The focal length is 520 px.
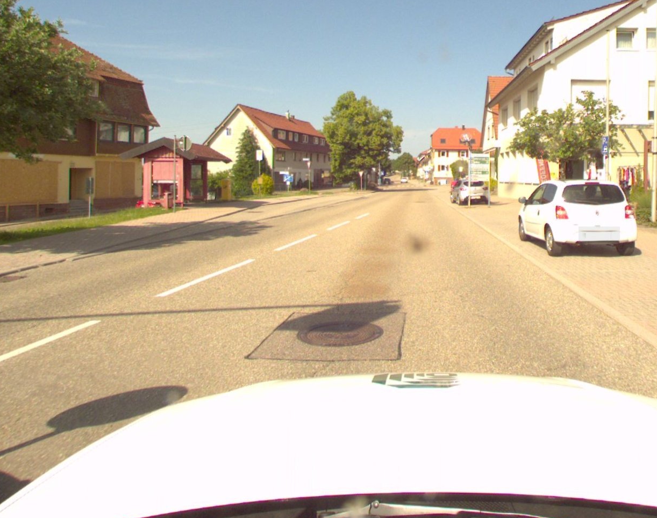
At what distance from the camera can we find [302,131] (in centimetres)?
7833

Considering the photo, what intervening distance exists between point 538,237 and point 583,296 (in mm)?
4412

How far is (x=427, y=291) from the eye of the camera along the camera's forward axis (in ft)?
23.5

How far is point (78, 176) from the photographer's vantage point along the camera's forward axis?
41.2m

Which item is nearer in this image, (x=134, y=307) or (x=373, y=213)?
(x=134, y=307)

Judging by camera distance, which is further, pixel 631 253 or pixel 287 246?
pixel 287 246

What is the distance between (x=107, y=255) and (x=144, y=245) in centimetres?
174

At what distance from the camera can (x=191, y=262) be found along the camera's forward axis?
11.1m

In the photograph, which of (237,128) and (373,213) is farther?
(237,128)

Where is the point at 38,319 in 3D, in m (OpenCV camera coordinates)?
(-3.21, 0.61, 6.67)

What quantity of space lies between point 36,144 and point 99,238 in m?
3.09

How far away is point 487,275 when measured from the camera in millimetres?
8103

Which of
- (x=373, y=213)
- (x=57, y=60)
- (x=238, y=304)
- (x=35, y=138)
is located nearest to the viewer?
(x=238, y=304)

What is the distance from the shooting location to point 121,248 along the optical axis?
1373cm

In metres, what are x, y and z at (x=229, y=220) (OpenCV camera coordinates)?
(-3.86, -1.64, 22.13)

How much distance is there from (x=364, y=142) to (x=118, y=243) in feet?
157

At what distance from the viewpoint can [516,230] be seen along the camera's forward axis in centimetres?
1437

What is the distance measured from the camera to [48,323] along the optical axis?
6614 millimetres

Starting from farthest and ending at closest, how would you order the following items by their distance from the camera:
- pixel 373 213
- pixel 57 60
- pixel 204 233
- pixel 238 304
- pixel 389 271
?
pixel 373 213, pixel 204 233, pixel 57 60, pixel 389 271, pixel 238 304

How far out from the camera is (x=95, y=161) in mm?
40672

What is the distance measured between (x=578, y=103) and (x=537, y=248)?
1090cm

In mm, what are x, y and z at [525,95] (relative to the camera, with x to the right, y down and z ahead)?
(10923, -8858, 26665)

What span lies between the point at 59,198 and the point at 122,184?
218 inches
